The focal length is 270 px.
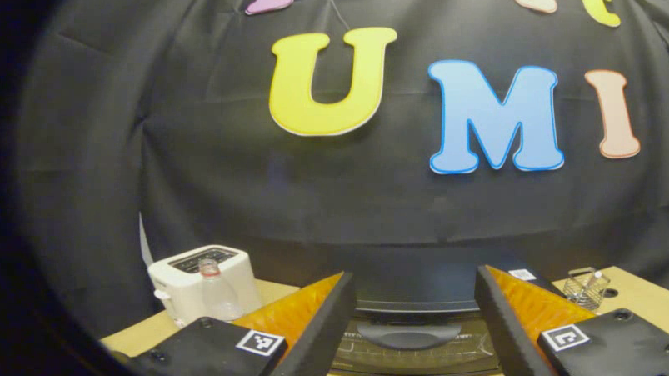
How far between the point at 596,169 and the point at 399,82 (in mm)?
629

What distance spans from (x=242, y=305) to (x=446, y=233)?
1.660 ft

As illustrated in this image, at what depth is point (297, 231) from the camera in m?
0.68

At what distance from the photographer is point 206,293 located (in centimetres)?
34.5

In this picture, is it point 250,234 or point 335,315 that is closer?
point 335,315

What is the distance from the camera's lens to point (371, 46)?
23.85 inches

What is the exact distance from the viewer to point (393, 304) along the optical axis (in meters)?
0.29

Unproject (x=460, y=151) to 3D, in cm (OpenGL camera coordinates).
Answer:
(29.6, 9.6, -57.3)

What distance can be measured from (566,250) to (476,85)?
1.892ft

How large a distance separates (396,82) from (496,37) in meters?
0.34

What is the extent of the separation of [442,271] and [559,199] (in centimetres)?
43.6

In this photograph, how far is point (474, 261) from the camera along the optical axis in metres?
0.39

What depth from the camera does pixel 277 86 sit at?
2.195 feet

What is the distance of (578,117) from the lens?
47.4 centimetres

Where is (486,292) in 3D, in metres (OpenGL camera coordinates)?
(0.074, -0.066, -0.115)

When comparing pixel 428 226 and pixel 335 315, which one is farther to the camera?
pixel 428 226

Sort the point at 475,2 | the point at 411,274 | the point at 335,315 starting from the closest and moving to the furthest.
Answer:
the point at 335,315 → the point at 411,274 → the point at 475,2

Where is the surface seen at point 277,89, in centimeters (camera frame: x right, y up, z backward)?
(-16.7, 29.0, -66.8)

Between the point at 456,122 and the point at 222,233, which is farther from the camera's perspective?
the point at 222,233

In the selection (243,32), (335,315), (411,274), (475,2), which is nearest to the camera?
(335,315)

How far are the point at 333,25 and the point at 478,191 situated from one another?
26.03 inches

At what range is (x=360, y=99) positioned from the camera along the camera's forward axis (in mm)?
614

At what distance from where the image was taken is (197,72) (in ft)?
2.45
